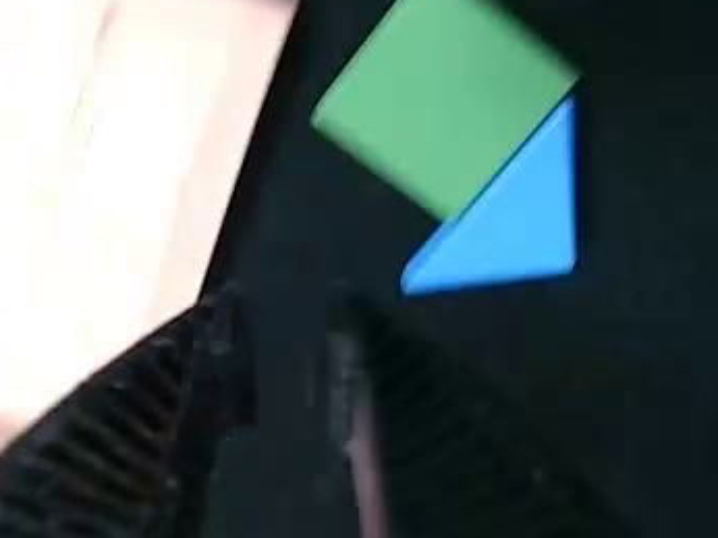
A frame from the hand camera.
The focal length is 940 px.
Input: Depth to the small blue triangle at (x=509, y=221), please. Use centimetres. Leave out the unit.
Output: 19.5
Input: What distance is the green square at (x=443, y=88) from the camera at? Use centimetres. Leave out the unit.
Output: 18.2
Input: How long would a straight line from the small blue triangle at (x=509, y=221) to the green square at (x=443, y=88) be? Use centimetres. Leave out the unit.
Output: 3.2
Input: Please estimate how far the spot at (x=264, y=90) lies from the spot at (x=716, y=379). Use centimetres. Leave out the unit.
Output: 11.9
